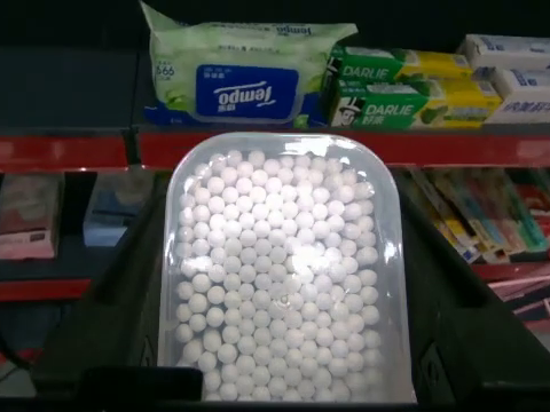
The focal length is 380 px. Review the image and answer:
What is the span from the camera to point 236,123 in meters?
0.384

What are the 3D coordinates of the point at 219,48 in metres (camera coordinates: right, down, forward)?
(-0.050, -0.137, 0.325)

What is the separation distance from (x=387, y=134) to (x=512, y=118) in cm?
16.4

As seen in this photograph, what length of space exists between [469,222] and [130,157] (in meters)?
0.753

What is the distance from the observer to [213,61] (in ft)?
1.079

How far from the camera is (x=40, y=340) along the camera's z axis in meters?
0.960

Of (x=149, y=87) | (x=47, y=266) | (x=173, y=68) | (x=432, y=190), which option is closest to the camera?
(x=173, y=68)

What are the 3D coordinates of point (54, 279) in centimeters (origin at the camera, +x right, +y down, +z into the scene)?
(-42.9, 14.3, 69.3)

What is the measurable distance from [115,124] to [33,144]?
85mm

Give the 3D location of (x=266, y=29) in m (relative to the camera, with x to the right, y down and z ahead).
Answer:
(-0.009, -0.161, 0.342)

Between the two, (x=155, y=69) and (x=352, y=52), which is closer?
(x=155, y=69)

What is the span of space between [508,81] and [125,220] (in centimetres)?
64.6

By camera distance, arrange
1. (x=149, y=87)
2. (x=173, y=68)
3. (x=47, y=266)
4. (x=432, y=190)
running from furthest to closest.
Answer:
1. (x=432, y=190)
2. (x=47, y=266)
3. (x=149, y=87)
4. (x=173, y=68)

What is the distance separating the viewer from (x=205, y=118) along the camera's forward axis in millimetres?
376

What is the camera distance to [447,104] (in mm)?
424

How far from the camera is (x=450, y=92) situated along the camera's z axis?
1.390ft

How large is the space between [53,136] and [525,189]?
103.3cm

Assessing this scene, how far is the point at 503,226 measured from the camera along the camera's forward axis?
88.7 centimetres

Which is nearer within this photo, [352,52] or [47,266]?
[352,52]

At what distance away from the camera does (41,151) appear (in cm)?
37.4

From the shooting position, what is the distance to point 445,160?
1.544 ft

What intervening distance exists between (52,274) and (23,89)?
0.429 m
